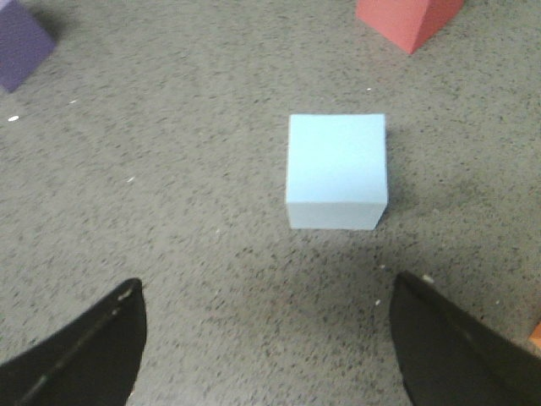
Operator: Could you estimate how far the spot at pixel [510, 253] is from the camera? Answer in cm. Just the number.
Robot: 28.5
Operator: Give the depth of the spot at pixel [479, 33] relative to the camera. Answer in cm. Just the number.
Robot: 34.5
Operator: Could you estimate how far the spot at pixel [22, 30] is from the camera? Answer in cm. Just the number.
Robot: 35.0
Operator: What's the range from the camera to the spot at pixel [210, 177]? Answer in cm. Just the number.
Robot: 32.6
